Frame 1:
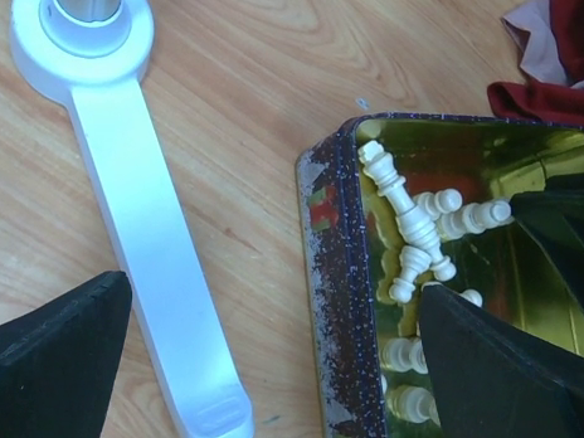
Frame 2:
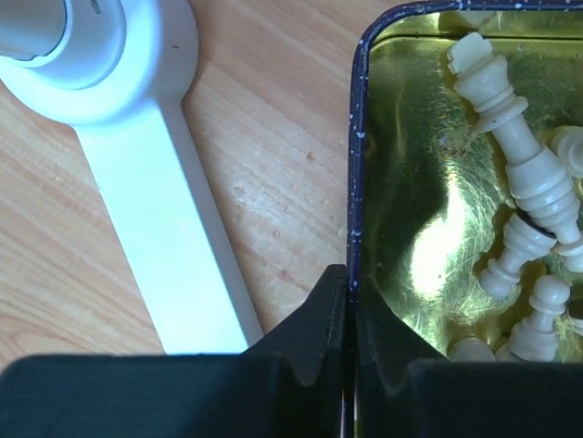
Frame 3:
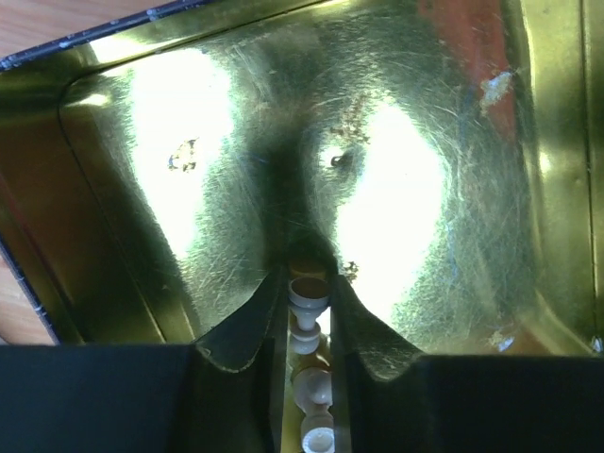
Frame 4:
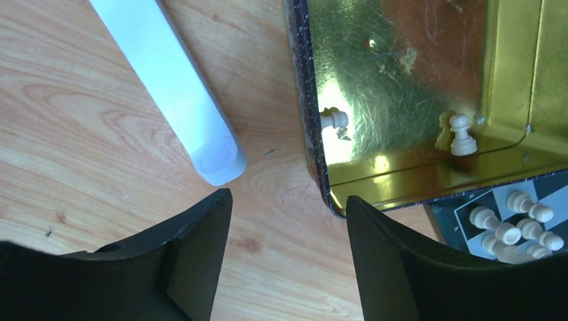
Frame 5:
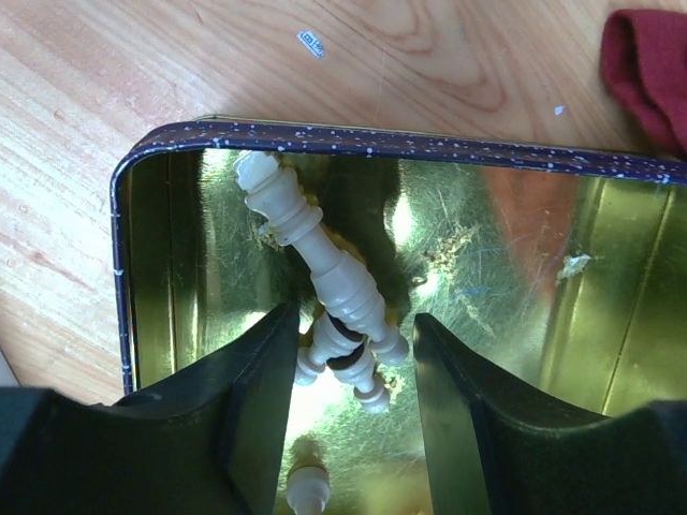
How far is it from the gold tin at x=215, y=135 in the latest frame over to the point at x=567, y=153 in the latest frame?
The vector from the gold tin at x=215, y=135 in the latest frame to the point at x=567, y=153 in the latest frame has a length of 8.1 cm.
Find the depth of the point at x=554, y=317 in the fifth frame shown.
The distance between the camera and the point at x=554, y=317 in the fifth frame shown comes out to 17.1 cm.
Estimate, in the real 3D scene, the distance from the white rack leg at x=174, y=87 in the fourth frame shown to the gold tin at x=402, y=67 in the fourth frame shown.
The white rack leg at x=174, y=87 in the fourth frame shown and the gold tin at x=402, y=67 in the fourth frame shown sit about 14.5 cm from each other.
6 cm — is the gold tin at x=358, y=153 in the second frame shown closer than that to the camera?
No
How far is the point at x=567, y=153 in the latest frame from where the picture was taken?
The point at x=567, y=153 in the latest frame lies at roughly 10.9 cm from the camera.
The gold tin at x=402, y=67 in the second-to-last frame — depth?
In camera coordinates, the gold tin at x=402, y=67 in the second-to-last frame has a depth of 19.3 cm.
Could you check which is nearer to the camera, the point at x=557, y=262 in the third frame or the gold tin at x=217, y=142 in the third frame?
Between the gold tin at x=217, y=142 in the third frame and the point at x=557, y=262 in the third frame, the nearer to the camera turns out to be the gold tin at x=217, y=142 in the third frame.
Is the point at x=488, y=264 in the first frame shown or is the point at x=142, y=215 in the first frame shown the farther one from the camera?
Checking the point at x=488, y=264 in the first frame shown against the point at x=142, y=215 in the first frame shown, the farther from the camera turns out to be the point at x=488, y=264 in the first frame shown.
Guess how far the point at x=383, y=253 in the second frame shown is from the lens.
The camera is separated from the point at x=383, y=253 in the second frame shown by 16.2 cm.
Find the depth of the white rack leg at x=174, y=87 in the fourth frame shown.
The white rack leg at x=174, y=87 in the fourth frame shown has a depth from the camera of 16.0 cm.
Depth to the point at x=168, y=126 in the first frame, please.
In camera coordinates, the point at x=168, y=126 in the first frame has a depth of 25.6 cm.
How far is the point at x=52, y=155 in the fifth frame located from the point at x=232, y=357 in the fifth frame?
In the real scene, the point at x=52, y=155 in the fifth frame and the point at x=232, y=357 in the fifth frame are separated by 9.0 cm, point to point.
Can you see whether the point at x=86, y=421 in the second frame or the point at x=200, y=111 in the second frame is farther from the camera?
Between the point at x=86, y=421 in the second frame and the point at x=200, y=111 in the second frame, the greater distance from the camera belongs to the point at x=200, y=111 in the second frame.
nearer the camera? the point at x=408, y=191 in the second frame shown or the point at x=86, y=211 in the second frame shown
Of the point at x=408, y=191 in the second frame shown and the point at x=86, y=211 in the second frame shown, the one in front from the camera's view is the point at x=408, y=191 in the second frame shown.
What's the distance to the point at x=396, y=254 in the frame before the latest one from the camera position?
The distance between the camera and the point at x=396, y=254 in the frame before the latest one comes out to 7.8 cm.
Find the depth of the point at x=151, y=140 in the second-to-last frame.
The distance between the lens and the point at x=151, y=140 in the second-to-last frame is 18.6 cm.
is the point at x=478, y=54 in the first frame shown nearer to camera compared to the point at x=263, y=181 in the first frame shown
No
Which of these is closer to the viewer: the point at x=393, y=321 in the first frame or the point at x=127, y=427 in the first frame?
In the comparison between the point at x=393, y=321 in the first frame and the point at x=127, y=427 in the first frame, the closer to the camera is the point at x=127, y=427 in the first frame.
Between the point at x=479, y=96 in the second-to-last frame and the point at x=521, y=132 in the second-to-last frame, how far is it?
The Euclidean distance from the point at x=521, y=132 in the second-to-last frame to the point at x=479, y=96 in the second-to-last frame measures 4.6 cm.
